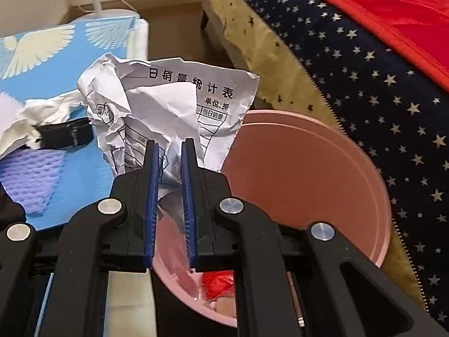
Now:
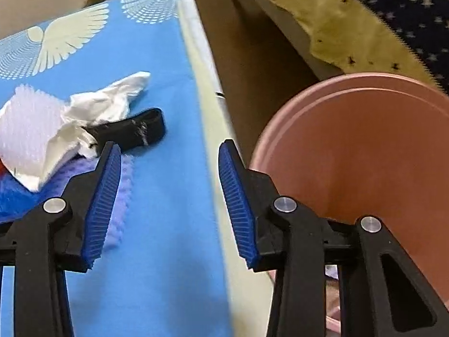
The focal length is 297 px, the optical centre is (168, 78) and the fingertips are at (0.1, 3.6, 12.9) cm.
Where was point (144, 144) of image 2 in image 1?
[75, 144]
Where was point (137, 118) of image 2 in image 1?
[71, 123]
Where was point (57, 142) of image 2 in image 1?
[10, 133]
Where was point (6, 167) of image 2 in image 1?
out of view
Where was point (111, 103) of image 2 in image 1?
[56, 110]
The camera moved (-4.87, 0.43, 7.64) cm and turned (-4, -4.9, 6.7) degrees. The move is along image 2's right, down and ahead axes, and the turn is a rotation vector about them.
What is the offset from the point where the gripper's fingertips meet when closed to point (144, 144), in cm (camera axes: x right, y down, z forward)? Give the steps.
In image 1: (75, 144)
Lens distortion: too large to triangulate
Depth by eye ≈ 25.0 cm
Right of the camera = (x - centre x) · depth / focal length = (144 - 168) · 25.0 / 297 = -2.0 cm
Down from the camera = (y - centre y) · depth / focal length = (144 - 78) · 25.0 / 297 = 5.6 cm
From the fingertips = (right, down, depth) - fingertips = (-2.0, 5.6, 25.0) - (0.1, 3.6, 12.9) = (-2.1, 2.0, 12.1) cm
Between the fingers? no
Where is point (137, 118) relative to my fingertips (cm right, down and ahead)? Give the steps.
In image 1: (71, 123)
Lens distortion: too large to triangulate
Depth by eye ≈ 24.9 cm
Right of the camera = (x - centre x) · depth / focal length = (137 - 168) · 24.9 / 297 = -2.6 cm
Down from the camera = (y - centre y) · depth / focal length = (118 - 78) · 24.9 / 297 = 3.4 cm
From the fingertips = (right, down, depth) - fingertips = (-2.6, 3.4, 24.9) - (0.1, 3.6, 12.9) = (-2.7, -0.2, 12.0) cm
Between the fingers? no
